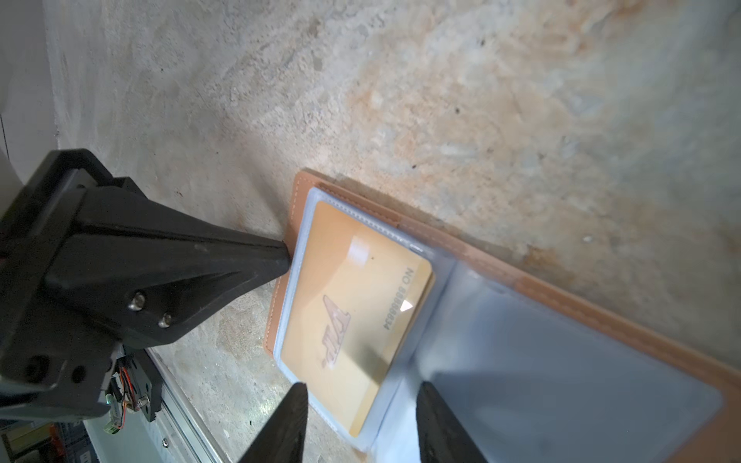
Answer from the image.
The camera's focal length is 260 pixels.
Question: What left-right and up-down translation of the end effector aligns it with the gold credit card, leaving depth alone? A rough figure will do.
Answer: 0 cm left, 2 cm up.

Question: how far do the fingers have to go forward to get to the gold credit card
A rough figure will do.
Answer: About 2 cm.

